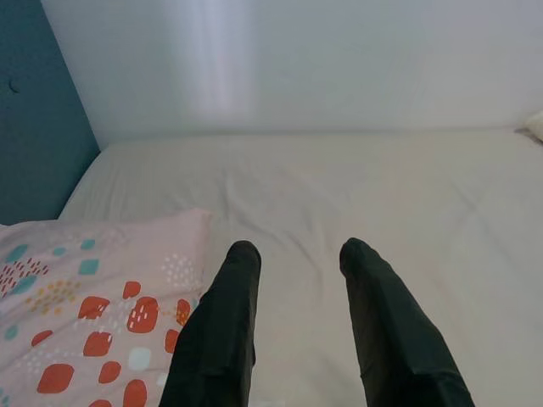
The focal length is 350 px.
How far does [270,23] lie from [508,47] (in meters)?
0.61

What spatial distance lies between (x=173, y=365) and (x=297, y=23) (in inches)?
34.76

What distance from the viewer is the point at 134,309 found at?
1.316 feet

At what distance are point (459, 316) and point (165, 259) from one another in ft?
1.50

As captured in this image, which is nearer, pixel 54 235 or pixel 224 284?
pixel 224 284

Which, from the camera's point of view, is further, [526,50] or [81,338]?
[526,50]

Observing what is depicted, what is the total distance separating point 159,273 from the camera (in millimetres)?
451

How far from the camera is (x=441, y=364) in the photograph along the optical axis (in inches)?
2.42

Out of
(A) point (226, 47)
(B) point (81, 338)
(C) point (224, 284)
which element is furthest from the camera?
(A) point (226, 47)

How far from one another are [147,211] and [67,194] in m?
0.21

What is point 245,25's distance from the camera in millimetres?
815

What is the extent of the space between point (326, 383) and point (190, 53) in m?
0.77

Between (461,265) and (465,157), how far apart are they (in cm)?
39.2

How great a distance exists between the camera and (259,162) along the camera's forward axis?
33.97 inches

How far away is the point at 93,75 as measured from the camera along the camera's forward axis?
2.781 feet

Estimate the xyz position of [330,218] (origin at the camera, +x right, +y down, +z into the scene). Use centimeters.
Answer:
(11.4, 3.1, 71.2)

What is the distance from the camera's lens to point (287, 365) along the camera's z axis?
1.587 ft

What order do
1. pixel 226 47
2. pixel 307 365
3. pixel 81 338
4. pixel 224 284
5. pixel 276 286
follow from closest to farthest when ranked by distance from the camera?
pixel 224 284, pixel 81 338, pixel 307 365, pixel 276 286, pixel 226 47

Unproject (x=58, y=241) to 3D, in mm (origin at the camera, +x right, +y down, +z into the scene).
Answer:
(-297, 52, 472)

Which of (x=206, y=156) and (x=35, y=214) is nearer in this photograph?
(x=35, y=214)

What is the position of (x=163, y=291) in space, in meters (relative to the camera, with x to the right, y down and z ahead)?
(-0.140, 0.111, 0.436)

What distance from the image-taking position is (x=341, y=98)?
3.066 feet

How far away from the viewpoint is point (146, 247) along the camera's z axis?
1.572 ft
